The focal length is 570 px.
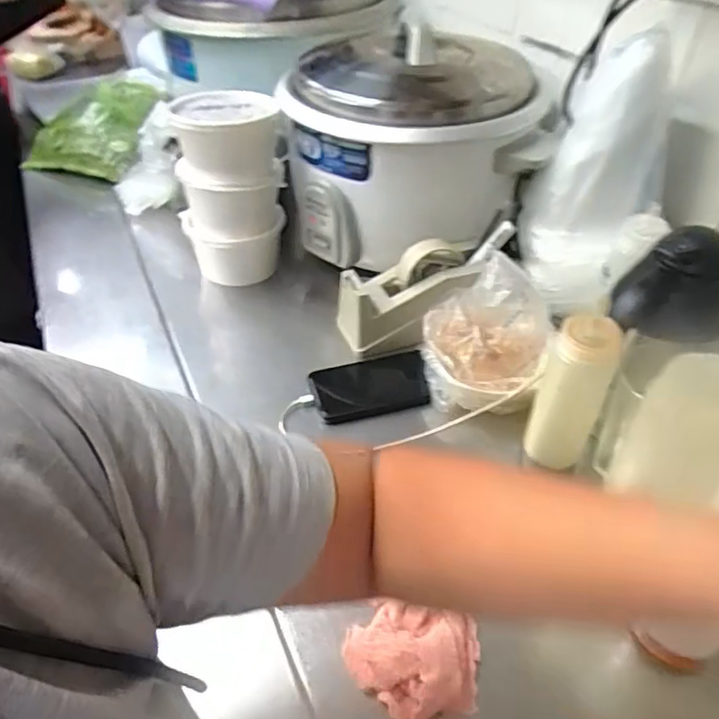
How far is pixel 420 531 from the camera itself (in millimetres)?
283

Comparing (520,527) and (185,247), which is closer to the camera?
(520,527)

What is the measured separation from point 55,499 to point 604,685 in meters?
0.53

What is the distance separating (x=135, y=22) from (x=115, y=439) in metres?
1.58

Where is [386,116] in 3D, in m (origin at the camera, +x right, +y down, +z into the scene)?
(0.032, -0.278, 0.648)

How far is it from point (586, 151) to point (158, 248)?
0.66 metres

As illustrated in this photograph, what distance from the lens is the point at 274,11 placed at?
920 mm

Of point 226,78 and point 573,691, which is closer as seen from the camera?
point 573,691

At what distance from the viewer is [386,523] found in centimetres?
29.3

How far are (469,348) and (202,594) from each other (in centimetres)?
44.5

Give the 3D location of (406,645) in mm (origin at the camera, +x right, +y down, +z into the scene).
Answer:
(35, 215, 434)

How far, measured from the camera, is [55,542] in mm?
182

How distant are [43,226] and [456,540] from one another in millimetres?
1042

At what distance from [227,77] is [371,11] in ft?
0.92

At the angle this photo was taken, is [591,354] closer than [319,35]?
Yes

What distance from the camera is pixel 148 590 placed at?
21.2 cm

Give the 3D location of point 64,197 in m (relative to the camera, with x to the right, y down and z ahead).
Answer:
(-0.534, -0.294, 1.032)

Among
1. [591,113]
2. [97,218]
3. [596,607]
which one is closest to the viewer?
[596,607]

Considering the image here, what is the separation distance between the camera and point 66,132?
1.00 meters

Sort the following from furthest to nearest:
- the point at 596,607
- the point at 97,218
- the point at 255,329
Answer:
1. the point at 97,218
2. the point at 255,329
3. the point at 596,607

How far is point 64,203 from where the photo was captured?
103.5 centimetres

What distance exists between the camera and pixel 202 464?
234mm

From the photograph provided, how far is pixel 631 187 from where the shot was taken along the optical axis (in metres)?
0.64
